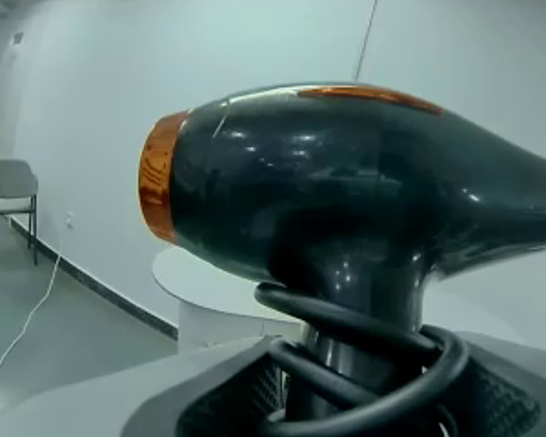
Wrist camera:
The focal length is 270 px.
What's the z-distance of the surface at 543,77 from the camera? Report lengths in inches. About 27.6 inches
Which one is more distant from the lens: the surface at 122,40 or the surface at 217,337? The surface at 122,40
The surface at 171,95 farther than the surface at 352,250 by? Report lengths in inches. About 51.9 inches
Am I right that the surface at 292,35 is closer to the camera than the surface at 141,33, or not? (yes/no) Yes
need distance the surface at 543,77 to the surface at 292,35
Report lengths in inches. About 45.2 inches
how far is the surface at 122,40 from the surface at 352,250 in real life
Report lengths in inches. About 82.1 inches
